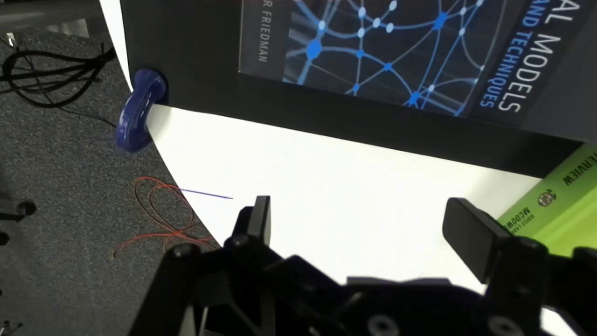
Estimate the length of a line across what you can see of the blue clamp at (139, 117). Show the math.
Actual size ≈ 8.7 cm
Opposite edges: (128, 151), (157, 70)
Apparent size = √((157 − 128)² + (151 − 70)²) = 86 px
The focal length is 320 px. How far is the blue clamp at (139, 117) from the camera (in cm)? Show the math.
Depth = focal length × actual size ÷ apparent size = 320 × 8.7 ÷ 86 = 32.4 cm
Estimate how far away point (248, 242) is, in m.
0.113
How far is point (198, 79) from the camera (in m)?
0.295
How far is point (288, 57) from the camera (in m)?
0.189
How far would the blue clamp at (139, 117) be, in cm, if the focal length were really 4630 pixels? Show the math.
Depth = focal length × actual size ÷ apparent size = 4630 × 8.7 ÷ 86 = 468.4 cm
